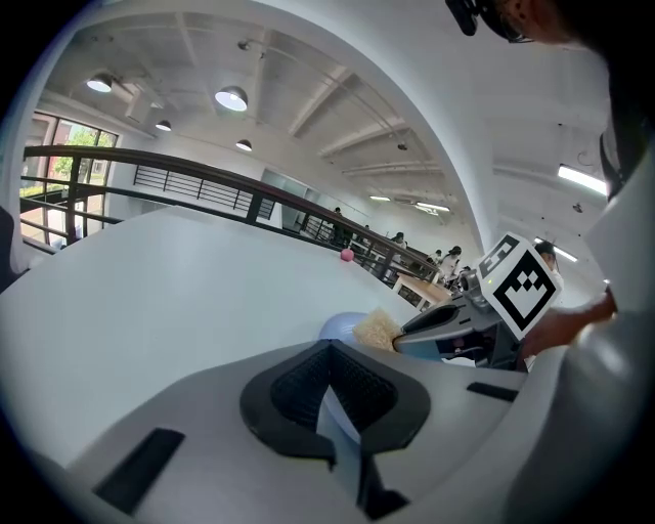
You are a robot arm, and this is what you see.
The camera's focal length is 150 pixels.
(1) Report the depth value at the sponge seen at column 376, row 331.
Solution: roughly 18.6 centimeters
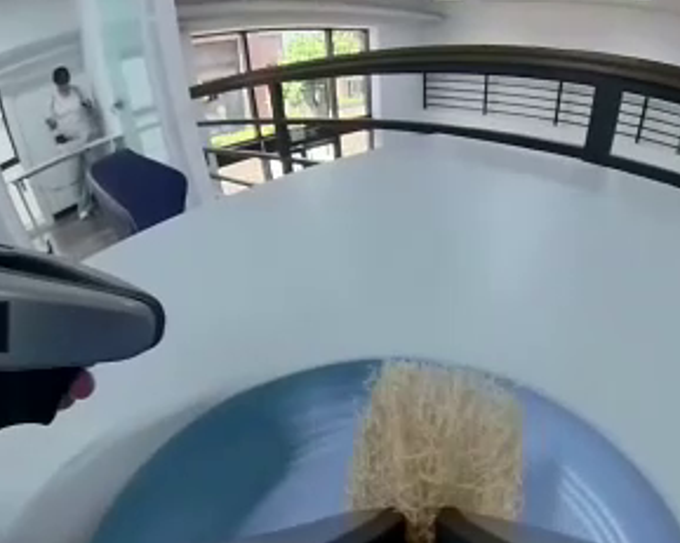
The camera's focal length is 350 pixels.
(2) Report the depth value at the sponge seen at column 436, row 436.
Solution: roughly 10.1 centimeters
